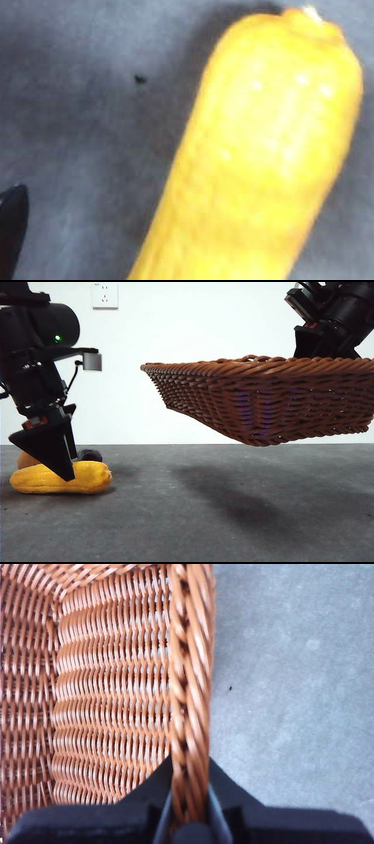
> How far does point <138, 53> lie from the point of view of this shot (centimetres)? Number only.
16.9
> Find the distance between the cob at <246, 185> and the camera. Answer in centimetres. Number only.
12.6
> How far do you reckon point <138, 53> is from the cob at <246, 185> (centimetres)? Number only.
6.5
> Depth reading at point <82, 11> (centimetres)? Number only.
17.1
> How far does the camera sit from point <97, 144> (centimetres)? Number only.
17.4
> is point <0, 53> more distant from the lens than point <267, 119>
Answer yes or no.
yes
> Determine the distance from point <0, 53> to point <267, 119>. Answer in centimetres. Number only.
10.0
> Depth of point <147, 29> from the viewer (centimetres)? Number only.
16.7
